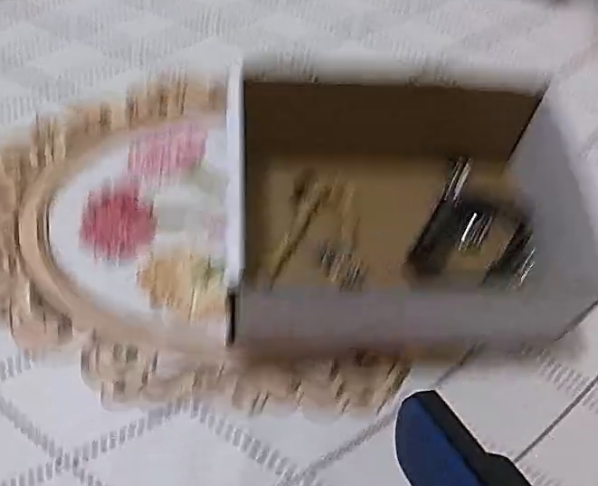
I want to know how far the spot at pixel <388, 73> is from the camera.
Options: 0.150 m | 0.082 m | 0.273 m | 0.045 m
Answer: 0.273 m
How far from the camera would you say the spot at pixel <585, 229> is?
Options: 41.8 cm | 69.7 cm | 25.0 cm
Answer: 25.0 cm
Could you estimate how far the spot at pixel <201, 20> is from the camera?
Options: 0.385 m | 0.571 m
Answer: 0.385 m
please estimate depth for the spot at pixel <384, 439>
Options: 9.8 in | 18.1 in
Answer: 9.8 in
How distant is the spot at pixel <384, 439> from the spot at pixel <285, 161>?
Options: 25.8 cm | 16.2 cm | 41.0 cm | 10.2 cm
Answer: 16.2 cm
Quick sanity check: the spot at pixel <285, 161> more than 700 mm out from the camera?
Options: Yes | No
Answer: No
